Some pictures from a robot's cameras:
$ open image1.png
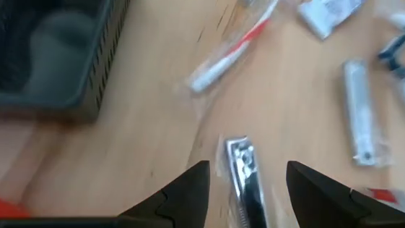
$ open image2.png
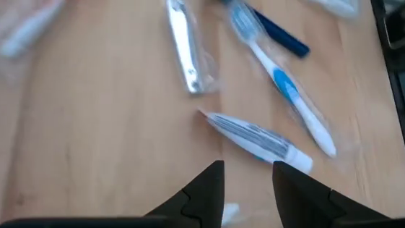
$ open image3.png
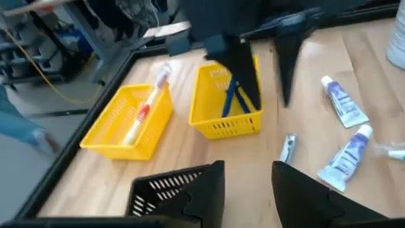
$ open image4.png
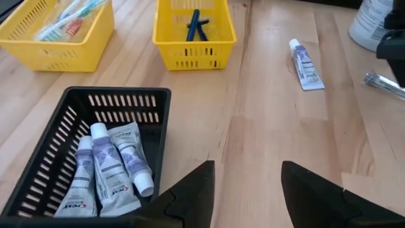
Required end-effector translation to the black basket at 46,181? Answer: left: 0.174 m, down: 0.057 m and forward: 0.084 m
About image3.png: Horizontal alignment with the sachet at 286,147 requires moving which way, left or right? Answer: right
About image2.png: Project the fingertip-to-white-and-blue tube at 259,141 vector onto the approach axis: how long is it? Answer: 0.064 m
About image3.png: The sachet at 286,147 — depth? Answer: 0.337 m
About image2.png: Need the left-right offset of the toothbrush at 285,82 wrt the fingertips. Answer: right: 0.039 m
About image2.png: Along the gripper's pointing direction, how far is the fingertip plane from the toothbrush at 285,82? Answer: 0.111 m
